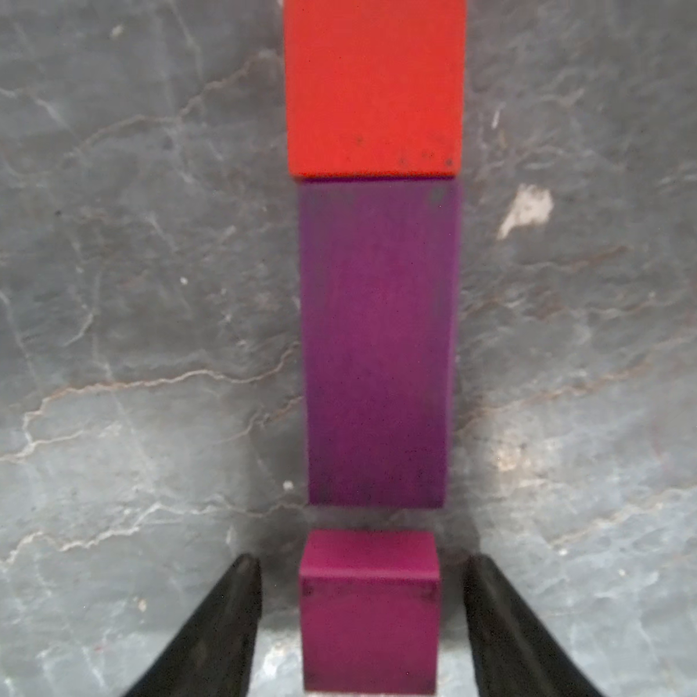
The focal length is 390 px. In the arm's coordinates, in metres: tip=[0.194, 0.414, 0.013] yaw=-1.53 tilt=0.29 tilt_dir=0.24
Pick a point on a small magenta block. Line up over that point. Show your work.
Small magenta block: pixel (369, 610)
Where the gripper would land: (375, 572)
Error right in the picture ~ -0.001 m
Error up in the picture ~ 0.003 m
Picture right, in the arm's axes = (cos(yaw), sin(yaw)) = (cos(-1.53), sin(-1.53)) = (0.041, -0.999)
Picture up, in the arm's axes = (-sin(yaw), cos(yaw)) = (0.999, 0.041)
Move = error right * picture right + error up * picture up = -0.001 * (0.041, -0.999) + 0.003 * (0.999, 0.041) = (0.003, 0.001) m
Target = tip + move = (0.194, 0.414) + (0.003, 0.001) = (0.197, 0.415) m
Length of the move = sqrt(0.003**2 + 0.001**2) = 0.003 m
Lined up before the move (within 0.02 m)? 0.003 < 0.02, so yes
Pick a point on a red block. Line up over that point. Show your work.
Red block: pixel (374, 83)
Where the gripper would land: (375, 572)
Error right in the picture ~ 0.000 m
Error up in the picture ~ 0.095 m
Picture right, in the arm's axes = (cos(yaw), sin(yaw)) = (cos(-1.53), sin(-1.53)) = (0.041, -0.999)
Picture up, in the arm's axes = (-sin(yaw), cos(yaw)) = (0.999, 0.041)
Move = error right * picture right + error up * picture up = 0.000 * (0.041, -0.999) + 0.095 * (0.999, 0.041) = (0.095, 0.004) m
Target = tip + move = (0.194, 0.414) + (0.095, 0.004) = (0.289, 0.418) m
Length of the move = sqrt(0.095**2 + 0.004**2) = 0.095 m
Lined up before the move (within 0.02 m)? 0.095 >= 0.02, so no
